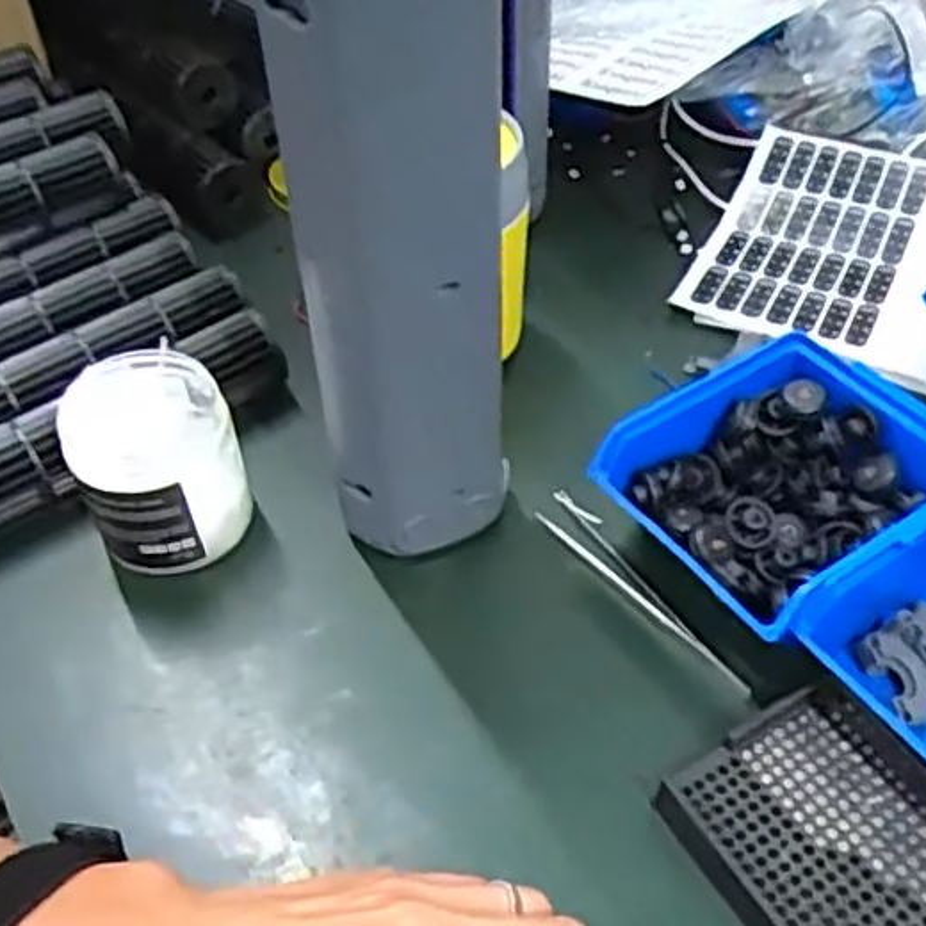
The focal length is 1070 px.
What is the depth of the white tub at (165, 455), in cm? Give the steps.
Endpoints: (111, 356), (211, 564)
Real size ≈ 11.1 cm
Size in the image = √((211 - 111)² + (564 - 356)²) = 231 px
Depth = focal length × real size / size in the image = 1070 × 11.1 / 231 = 51.4 cm
